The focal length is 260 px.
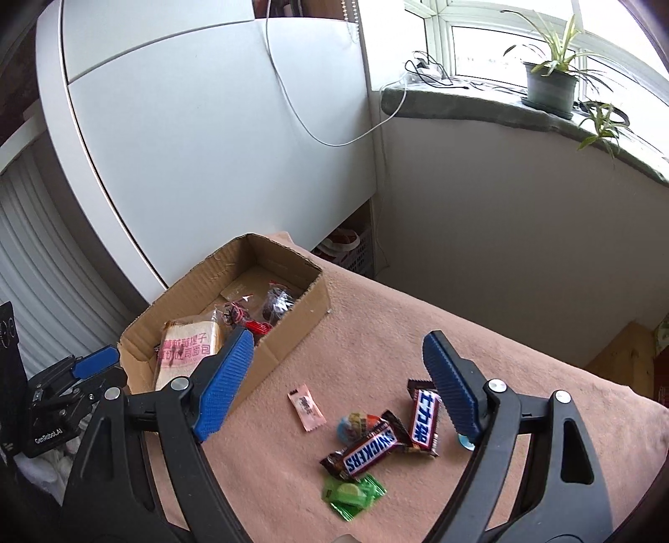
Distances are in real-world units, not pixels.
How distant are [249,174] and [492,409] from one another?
0.45 m

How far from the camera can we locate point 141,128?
229 mm

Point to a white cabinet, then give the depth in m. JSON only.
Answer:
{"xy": [209, 125], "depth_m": 0.313}

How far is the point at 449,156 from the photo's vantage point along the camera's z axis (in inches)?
21.65

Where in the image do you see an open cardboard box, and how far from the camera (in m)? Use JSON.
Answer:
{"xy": [293, 334], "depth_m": 0.270}

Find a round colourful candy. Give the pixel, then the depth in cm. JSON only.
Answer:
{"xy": [353, 426], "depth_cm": 19.7}

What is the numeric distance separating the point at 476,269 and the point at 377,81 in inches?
24.09

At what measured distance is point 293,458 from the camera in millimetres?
193

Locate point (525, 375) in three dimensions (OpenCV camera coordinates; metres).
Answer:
(0.208, 0.123, 0.207)

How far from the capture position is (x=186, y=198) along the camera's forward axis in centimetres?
33.1

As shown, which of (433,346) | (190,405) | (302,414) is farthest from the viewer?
(302,414)

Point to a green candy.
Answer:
[353,495]

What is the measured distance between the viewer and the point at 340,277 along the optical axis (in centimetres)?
35.5

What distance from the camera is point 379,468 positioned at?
0.583 ft

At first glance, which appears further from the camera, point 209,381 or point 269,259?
point 269,259

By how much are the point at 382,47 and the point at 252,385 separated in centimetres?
81.6

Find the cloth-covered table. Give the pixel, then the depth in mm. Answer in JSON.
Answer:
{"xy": [460, 334], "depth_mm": 264}

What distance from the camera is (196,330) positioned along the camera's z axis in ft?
0.86

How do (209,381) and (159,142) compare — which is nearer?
(209,381)

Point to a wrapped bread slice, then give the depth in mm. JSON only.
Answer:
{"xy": [188, 351], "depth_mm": 243}

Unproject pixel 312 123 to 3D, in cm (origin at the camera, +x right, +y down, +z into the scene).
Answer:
(-4.8, -29.0, 47.3)

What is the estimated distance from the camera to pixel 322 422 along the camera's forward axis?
0.22 m

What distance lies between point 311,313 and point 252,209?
253mm
